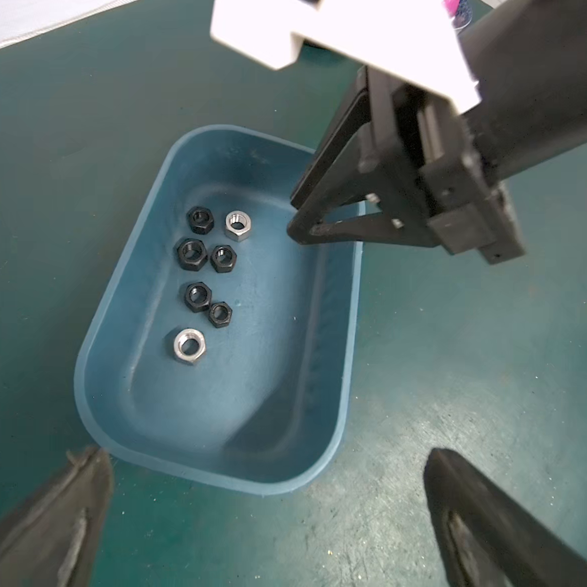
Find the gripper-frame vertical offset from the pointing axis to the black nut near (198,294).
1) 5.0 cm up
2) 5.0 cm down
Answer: 2
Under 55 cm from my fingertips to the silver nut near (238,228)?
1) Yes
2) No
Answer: 1
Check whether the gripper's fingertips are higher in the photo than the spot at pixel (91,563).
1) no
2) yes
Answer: 2
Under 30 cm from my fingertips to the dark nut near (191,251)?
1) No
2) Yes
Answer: 2
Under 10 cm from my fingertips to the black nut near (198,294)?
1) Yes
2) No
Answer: 2
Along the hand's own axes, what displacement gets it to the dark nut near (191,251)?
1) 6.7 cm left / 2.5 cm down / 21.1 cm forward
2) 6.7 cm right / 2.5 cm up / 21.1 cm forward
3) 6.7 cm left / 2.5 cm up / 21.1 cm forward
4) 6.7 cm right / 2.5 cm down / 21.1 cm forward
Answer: 1
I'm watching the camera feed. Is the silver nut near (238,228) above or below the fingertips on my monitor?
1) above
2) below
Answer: 1
